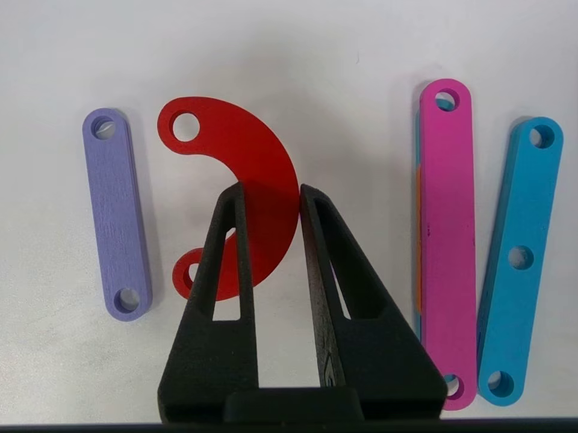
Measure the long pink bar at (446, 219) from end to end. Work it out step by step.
True size ~ 13.1 cm
Endpoints: (444, 79), (450, 409)
Size in pixels = sqrt((450 - 444)**2 + (409 - 79)**2) = 330 px
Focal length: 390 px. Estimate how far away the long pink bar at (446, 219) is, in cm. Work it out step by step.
Depth = focal length * true size / size in pixels = 390 * 13.1 / 330 = 15.5 cm
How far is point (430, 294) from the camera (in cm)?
15.2
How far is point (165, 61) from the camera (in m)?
0.173
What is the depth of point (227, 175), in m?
0.167
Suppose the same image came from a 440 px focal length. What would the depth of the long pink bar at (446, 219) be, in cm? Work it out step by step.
Depth = focal length * true size / size in pixels = 440 * 13.1 / 330 = 17.5 cm
